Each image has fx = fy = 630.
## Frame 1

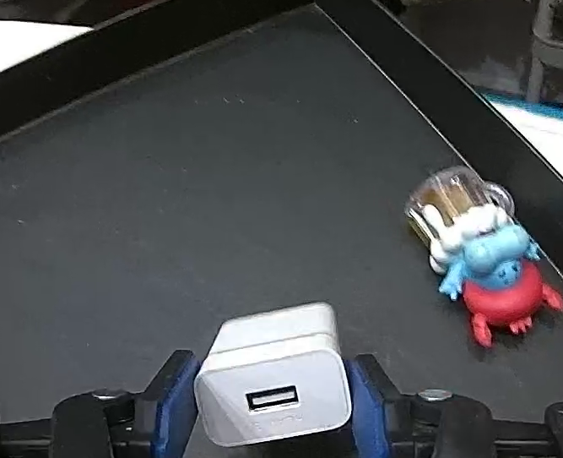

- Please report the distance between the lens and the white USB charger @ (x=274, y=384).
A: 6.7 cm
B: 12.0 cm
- B
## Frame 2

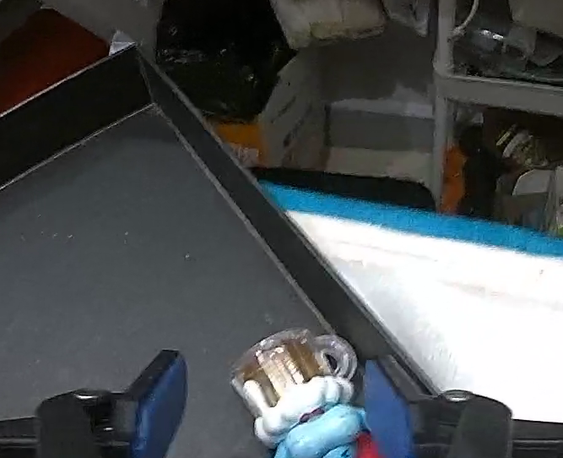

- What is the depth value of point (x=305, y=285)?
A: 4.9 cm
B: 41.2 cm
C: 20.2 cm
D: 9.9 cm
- C
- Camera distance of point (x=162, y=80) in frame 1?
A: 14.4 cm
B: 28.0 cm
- B
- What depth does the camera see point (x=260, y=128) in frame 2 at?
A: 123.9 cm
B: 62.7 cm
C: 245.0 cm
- B
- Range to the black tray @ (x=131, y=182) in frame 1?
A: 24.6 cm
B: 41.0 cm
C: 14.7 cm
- A
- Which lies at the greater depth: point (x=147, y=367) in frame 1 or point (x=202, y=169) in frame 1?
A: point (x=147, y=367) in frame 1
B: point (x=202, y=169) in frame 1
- B
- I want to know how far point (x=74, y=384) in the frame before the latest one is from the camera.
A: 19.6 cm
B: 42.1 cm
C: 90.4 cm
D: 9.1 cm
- A
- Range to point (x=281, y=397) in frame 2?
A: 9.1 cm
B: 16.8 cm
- B
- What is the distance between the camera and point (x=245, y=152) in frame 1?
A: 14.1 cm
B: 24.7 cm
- B
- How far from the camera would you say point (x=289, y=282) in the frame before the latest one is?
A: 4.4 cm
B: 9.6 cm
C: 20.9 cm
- C
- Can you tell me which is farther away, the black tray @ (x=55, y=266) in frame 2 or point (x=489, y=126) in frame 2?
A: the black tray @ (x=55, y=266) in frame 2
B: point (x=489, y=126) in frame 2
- B
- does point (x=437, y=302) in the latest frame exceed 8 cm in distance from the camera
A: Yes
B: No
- A
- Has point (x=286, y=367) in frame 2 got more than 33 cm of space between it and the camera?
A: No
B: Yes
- A
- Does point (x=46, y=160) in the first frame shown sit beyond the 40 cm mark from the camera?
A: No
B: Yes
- A
